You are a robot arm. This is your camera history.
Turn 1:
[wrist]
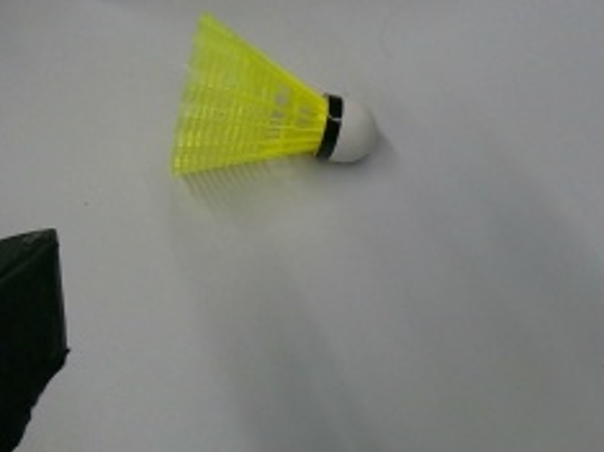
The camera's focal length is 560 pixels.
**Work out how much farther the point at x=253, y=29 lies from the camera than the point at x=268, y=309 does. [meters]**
0.073

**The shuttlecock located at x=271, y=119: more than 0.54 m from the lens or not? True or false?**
false

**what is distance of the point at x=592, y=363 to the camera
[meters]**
0.196

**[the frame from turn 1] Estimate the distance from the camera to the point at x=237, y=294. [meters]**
0.211

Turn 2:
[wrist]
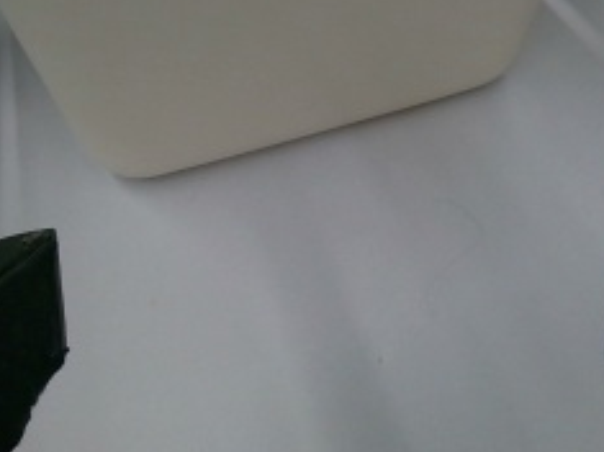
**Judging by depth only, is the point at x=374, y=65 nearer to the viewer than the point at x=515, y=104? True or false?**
true

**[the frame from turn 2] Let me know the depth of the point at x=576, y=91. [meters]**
0.318

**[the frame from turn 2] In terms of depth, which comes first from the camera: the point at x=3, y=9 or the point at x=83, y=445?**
point at x=3, y=9

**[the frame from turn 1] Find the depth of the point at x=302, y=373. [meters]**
0.196

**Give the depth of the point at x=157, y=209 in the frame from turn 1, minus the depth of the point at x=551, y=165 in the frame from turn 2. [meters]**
-0.062

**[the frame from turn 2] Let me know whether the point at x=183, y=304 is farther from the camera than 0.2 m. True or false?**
true

